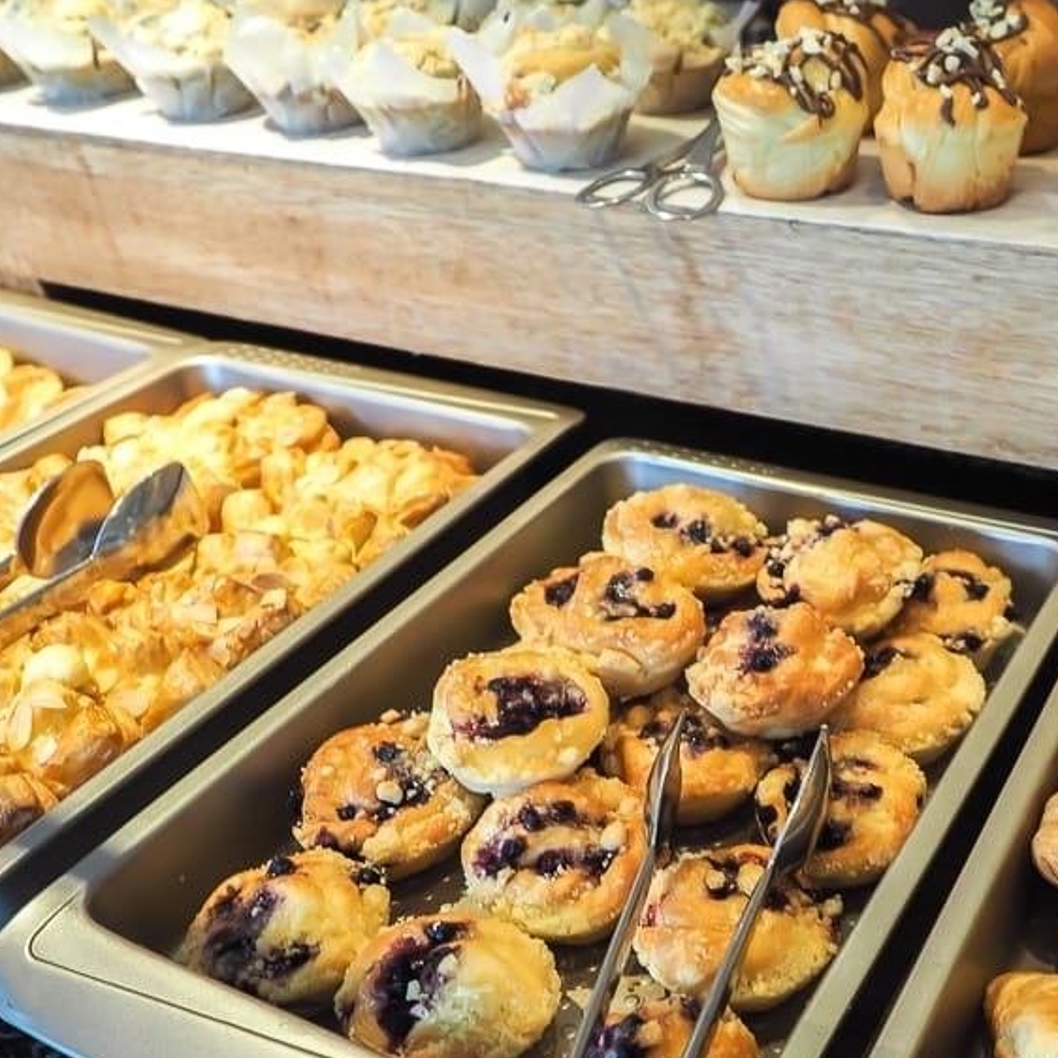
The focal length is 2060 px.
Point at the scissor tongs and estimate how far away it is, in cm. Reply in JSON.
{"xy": [667, 181], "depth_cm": 90.2}
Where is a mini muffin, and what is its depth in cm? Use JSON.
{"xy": [450, 996], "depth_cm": 71.0}
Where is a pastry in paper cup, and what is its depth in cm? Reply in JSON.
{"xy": [558, 89], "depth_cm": 90.2}
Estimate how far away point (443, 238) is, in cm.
96.3
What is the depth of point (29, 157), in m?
1.106
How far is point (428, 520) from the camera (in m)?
0.937
